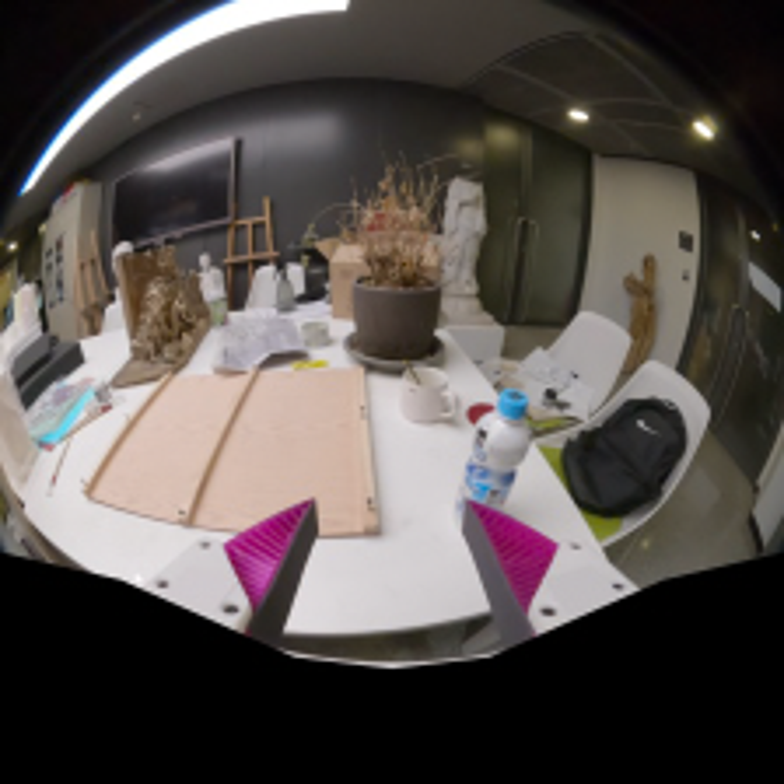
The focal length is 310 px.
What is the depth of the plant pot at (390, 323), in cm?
74.6
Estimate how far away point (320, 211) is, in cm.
228.0
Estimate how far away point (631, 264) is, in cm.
251.5
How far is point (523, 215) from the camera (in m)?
2.790
